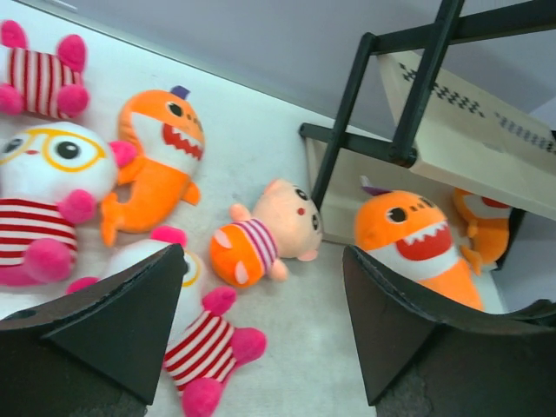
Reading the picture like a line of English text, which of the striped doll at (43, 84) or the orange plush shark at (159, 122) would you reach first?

the striped doll

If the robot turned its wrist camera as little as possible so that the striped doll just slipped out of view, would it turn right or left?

right

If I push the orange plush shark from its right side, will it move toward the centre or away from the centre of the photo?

away from the centre

